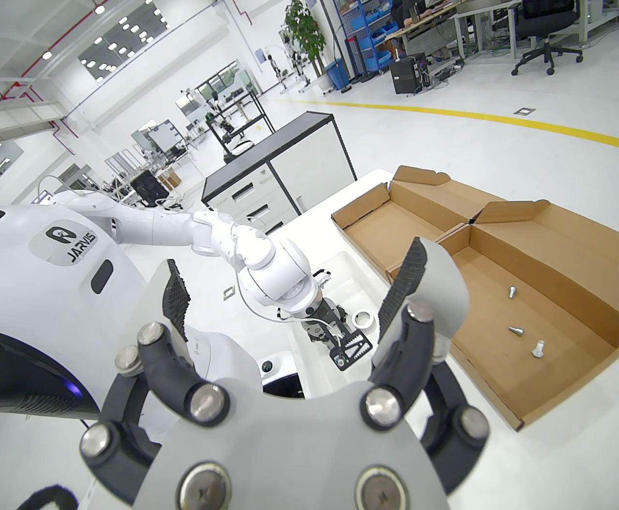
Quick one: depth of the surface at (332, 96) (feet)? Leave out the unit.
16.3
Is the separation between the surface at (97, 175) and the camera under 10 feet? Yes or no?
No
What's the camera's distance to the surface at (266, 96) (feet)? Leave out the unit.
17.3
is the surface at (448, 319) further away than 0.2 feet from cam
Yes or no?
Yes
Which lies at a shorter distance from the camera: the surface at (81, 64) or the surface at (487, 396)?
surface at (487, 396)
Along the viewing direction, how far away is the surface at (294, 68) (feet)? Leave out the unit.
16.1
